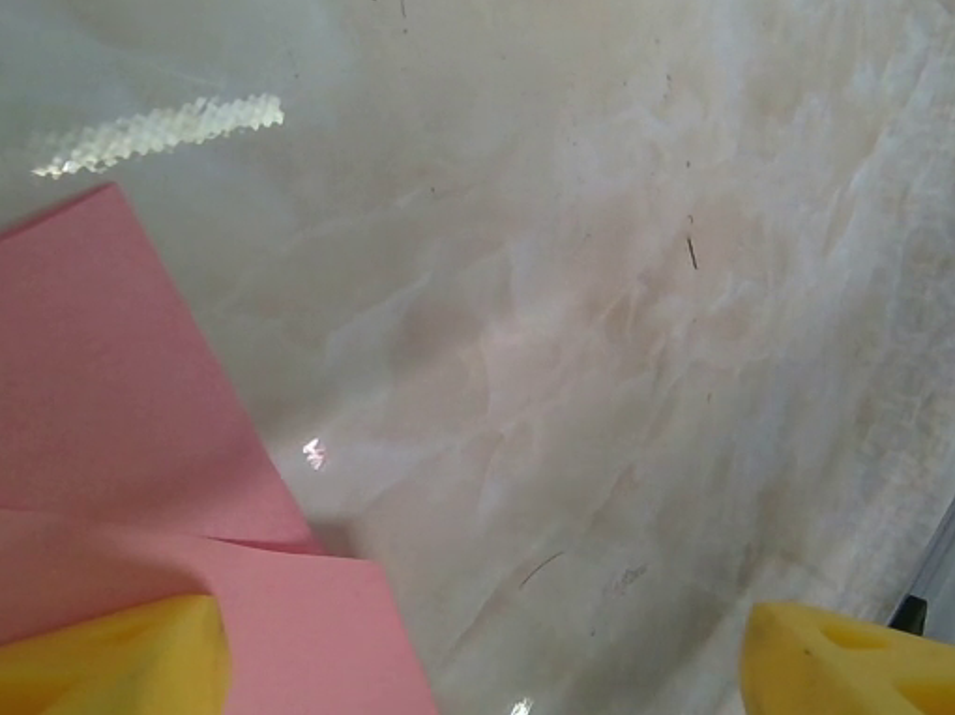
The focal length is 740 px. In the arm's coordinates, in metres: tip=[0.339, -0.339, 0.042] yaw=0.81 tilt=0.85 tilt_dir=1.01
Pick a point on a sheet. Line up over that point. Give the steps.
Sheet: at (60, 397)
Going straight down, the gripper lands at: (354, 559)
Error right in the image ≈ -0.036 m
Error up in the image ≈ 0.035 m
Image right, in the arm's axes = (cos(yaw), sin(yaw)) = (cos(0.81), sin(0.81)) = (0.689, 0.724)
Image up, in the arm's axes = (-sin(yaw), cos(yaw)) = (-0.724, 0.689)
Move = error right · image right + error up · image up = -0.036 · (0.689, 0.724) + 0.035 · (-0.724, 0.689) = (-0.050, -0.002) m
Target = tip + move = (0.339, -0.339) + (-0.050, -0.002) = (0.289, -0.341) m
Length of the move = √((-0.050)² + (-0.002)²) = 0.050 m
Already lined up (within 0.02 m)? 0.050 ≥ 0.02, so no
